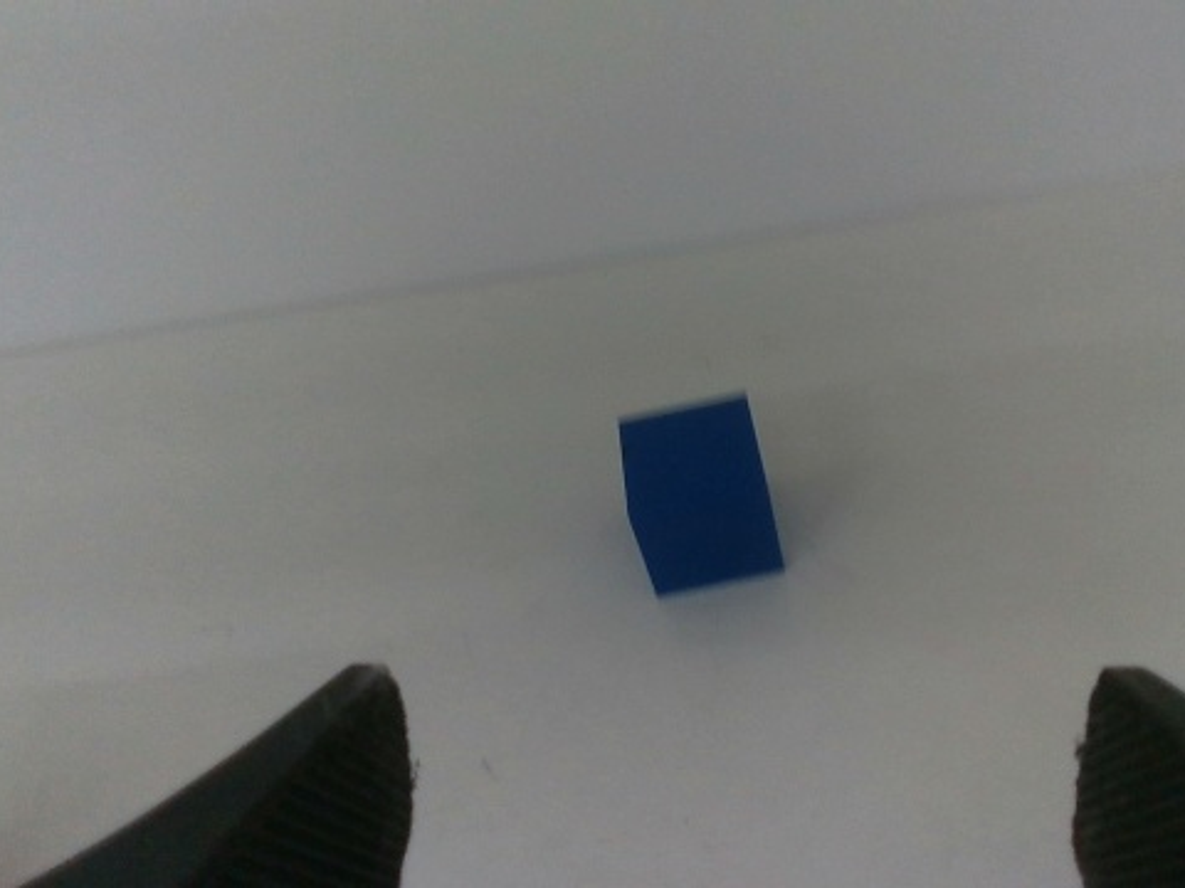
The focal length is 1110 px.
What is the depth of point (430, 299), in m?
0.596
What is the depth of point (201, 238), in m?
0.587
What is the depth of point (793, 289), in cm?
54.1
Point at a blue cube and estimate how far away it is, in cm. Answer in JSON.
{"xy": [699, 497], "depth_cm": 38.3}
